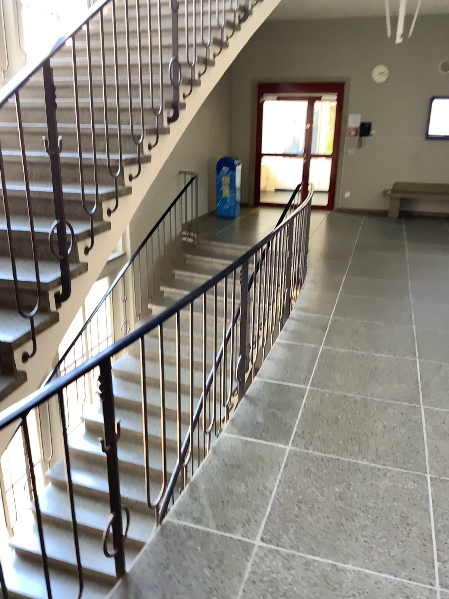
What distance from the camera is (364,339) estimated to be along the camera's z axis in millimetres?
4000

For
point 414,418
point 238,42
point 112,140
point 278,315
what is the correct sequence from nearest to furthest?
point 414,418 < point 112,140 < point 278,315 < point 238,42

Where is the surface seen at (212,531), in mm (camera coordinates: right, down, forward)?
(-45, 993, 2074)

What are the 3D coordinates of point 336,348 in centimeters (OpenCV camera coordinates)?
(87, 43, 383)

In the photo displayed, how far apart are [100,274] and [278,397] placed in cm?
133

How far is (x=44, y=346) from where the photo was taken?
2246mm

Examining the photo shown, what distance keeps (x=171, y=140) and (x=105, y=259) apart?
1139 millimetres

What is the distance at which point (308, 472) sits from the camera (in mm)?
2441

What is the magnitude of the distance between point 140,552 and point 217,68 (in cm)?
359

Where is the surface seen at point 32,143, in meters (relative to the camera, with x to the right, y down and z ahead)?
(-1.17, -0.92, 3.05)

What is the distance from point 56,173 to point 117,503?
1.33 metres

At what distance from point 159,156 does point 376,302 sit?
2705 millimetres

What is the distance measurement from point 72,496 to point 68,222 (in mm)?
1315

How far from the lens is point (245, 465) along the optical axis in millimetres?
2490

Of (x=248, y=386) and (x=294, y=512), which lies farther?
(x=248, y=386)

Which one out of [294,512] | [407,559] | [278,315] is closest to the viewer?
[407,559]

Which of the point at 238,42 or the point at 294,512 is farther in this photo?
the point at 238,42

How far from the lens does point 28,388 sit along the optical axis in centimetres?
214

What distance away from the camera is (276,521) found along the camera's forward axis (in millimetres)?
2133

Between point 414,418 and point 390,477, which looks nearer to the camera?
point 390,477

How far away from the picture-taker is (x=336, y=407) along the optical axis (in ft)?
9.90

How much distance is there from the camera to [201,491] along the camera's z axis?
231 centimetres

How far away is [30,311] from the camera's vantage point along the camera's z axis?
2.06 meters
